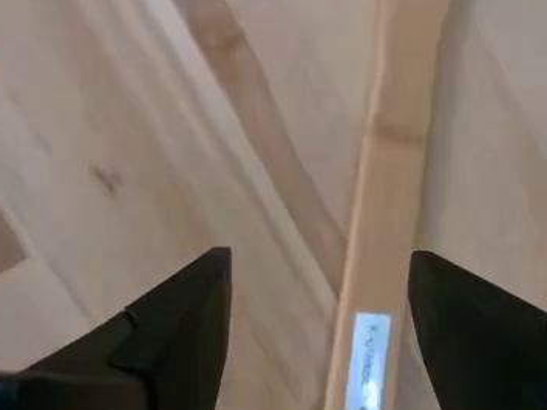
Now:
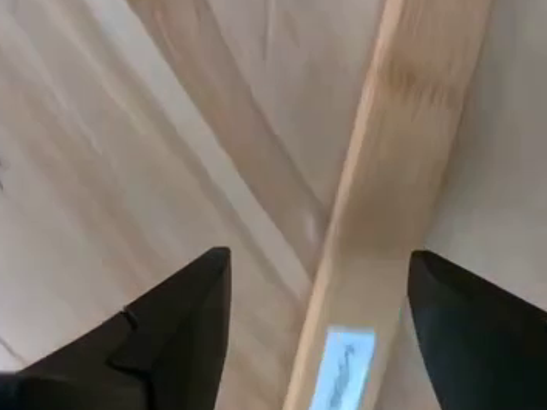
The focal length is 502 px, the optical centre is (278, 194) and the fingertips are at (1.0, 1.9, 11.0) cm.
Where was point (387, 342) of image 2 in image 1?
[399, 326]
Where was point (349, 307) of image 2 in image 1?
[370, 292]
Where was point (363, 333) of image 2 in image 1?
[382, 315]
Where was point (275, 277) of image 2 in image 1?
[304, 276]
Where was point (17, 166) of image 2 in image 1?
[129, 184]
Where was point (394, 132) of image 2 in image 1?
[383, 170]
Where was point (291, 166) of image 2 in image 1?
[317, 196]
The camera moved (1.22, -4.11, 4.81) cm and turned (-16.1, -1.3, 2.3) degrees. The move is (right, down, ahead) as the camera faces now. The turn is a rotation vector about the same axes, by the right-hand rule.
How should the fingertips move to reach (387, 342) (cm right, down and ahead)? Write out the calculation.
In image 1: (399, 326)
Lens distortion: small
Without the rotation = (399, 326) rotated by (16.1, 1.3, -2.3) degrees = (409, 177)
Disparity in y = 177 - 342 = -165 px
Pixels from centre = 177 - 194 = -17 px
Depth = (focal length · move down - pixels from centre · move ahead) / disparity = (502 · (-4.11) - (-17) · 4.81) / (-165) = (-2063.22 - (-81.77)) / (-165) = -1981.45 / (-165) = 12.0 cm
Right of the camera = (x - centre x) · depth / focal length = (387 - 278) · 12.0 / 502 = 2.6 cm
Down from the camera = (y - centre y) · depth / focal length = (342 - 194) · 12.0 / 502 = 3.5 cm
Offset = (right, down, depth) - fingertips = (2.6, 3.5, 12.0) - (1.0, 1.9, 11.0) = (1.6, 1.6, 1.0) cm
Would closing now pinch that exact spot? no
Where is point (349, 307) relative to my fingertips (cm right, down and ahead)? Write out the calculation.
In image 1: (370, 292)
Lens distortion: small
Without the rotation = (370, 292) rotated by (16.1, 1.3, -2.3) degrees = (382, 146)
Disparity in y = 146 - 307 = -161 px
Pixels from centre = 146 - 194 = -48 px
Depth = (focal length · move down - pixels from centre · move ahead) / disparity = (502 · (-4.11) - (-48) · 4.81) / (-161) = (-2063.22 - (-230.88)) / (-161) = -1832.34 / (-161) = 11.4 cm
Right of the camera = (x - centre x) · depth / focal length = (349 - 278) · 11.4 / 502 = 1.6 cm
Down from the camera = (y - centre y) · depth / focal length = (307 - 194) · 11.4 / 502 = 2.6 cm
Offset = (right, down, depth) - fingertips = (1.6, 2.6, 11.4) - (1.0, 1.9, 11.0) = (0.6, 0.7, 0.4) cm
Would closing now pinch that exact spot? yes
